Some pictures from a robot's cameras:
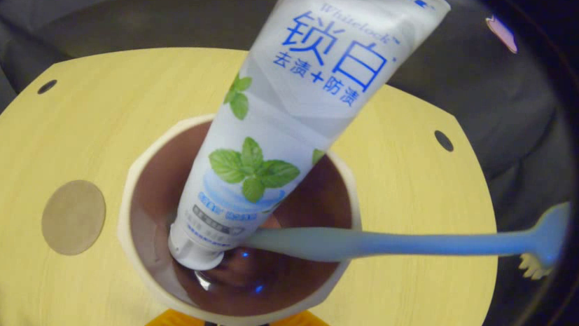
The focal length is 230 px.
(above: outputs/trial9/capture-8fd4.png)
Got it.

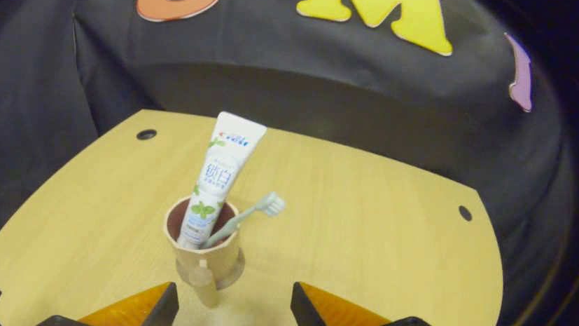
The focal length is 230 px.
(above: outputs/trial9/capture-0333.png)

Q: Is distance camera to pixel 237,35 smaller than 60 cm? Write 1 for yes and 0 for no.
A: 1
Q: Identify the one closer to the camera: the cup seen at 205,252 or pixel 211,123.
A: cup seen at 205,252
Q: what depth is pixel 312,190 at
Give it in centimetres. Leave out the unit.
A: 39.7
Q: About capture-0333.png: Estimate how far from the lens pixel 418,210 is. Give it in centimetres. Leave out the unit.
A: 40.4
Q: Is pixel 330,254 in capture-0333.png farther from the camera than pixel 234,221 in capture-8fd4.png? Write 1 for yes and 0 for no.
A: 1
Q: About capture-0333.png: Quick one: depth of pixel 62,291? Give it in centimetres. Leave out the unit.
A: 13.1
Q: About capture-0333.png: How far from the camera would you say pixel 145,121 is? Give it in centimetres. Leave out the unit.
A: 52.8
